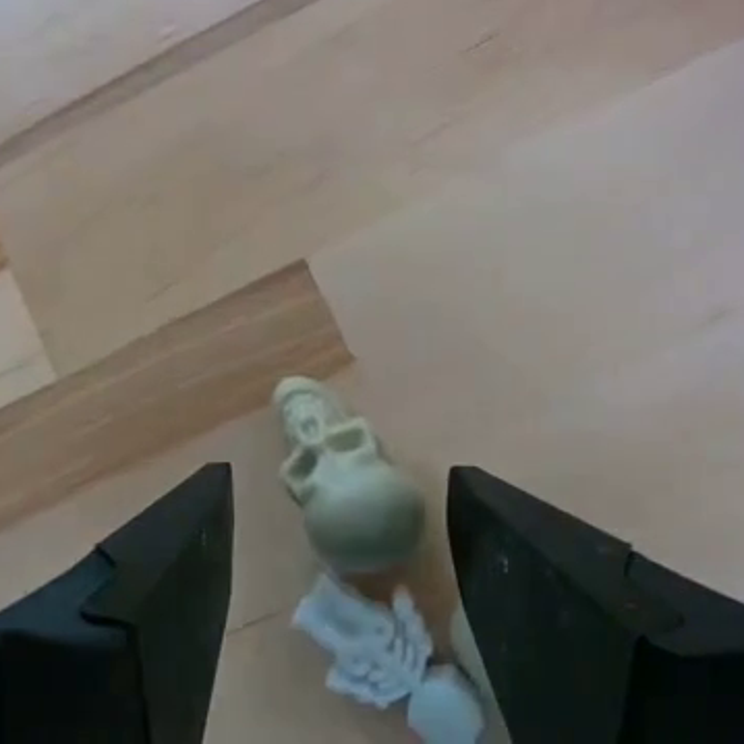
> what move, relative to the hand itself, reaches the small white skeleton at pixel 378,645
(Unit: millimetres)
right 5mm, down 22mm and back 10mm
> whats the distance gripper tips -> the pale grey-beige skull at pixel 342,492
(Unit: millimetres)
2mm
